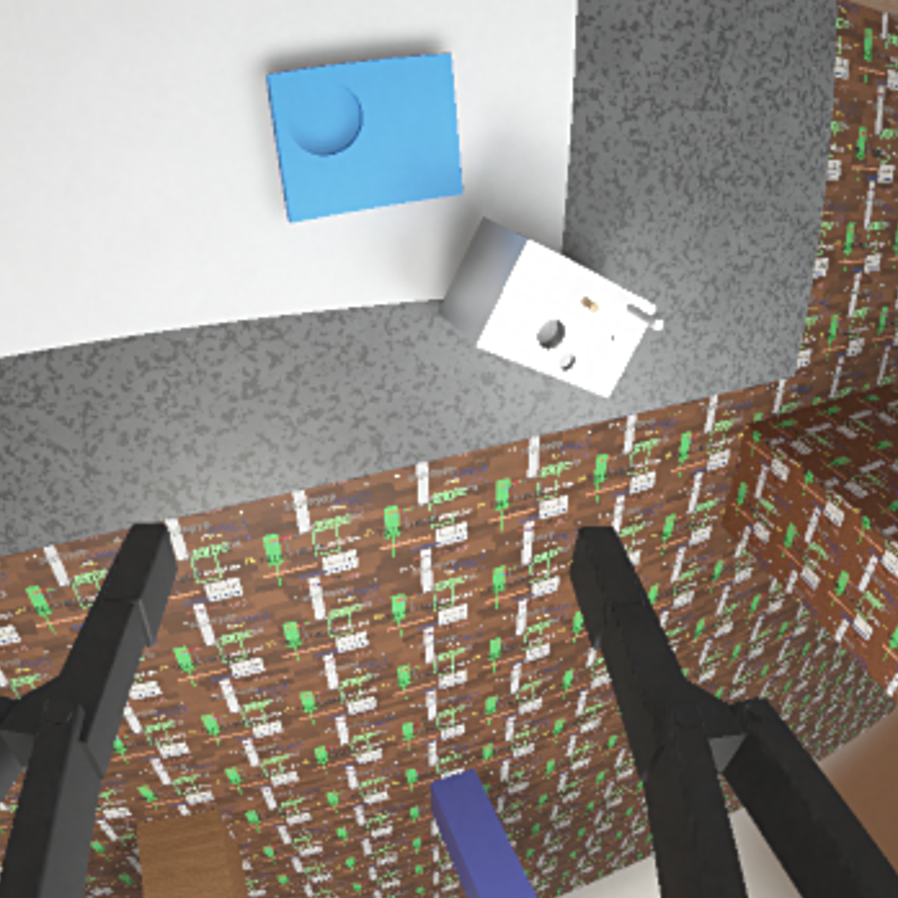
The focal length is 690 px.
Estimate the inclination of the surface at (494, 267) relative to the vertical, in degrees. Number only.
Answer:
0
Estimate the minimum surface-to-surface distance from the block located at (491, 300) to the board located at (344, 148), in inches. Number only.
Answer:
1
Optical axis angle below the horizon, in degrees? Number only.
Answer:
52
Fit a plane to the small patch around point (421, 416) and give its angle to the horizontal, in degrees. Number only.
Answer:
0
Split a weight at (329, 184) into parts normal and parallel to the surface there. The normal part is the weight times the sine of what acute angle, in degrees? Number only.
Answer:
90
